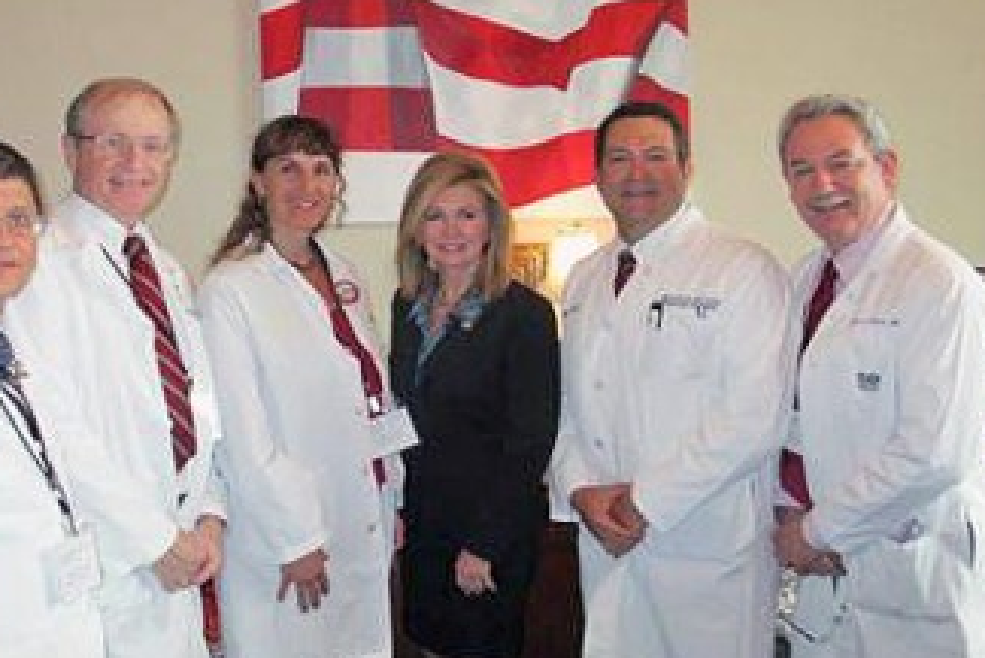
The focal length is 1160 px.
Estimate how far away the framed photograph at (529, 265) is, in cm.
370.9
